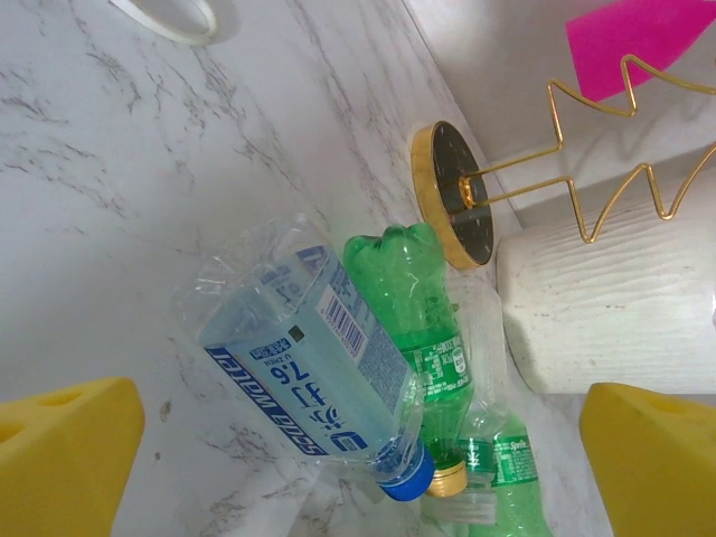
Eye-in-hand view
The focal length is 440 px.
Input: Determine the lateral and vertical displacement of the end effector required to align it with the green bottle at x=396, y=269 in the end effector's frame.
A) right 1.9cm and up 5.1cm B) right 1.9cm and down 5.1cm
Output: B
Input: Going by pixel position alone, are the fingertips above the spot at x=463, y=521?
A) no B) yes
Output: B
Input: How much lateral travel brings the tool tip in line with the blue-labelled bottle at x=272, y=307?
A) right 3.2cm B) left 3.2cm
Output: B
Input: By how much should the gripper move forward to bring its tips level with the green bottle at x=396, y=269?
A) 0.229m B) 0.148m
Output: B
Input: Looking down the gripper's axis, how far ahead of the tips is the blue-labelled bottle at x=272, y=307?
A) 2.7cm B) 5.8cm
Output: B
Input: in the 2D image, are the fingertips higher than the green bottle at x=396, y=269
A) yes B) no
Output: B
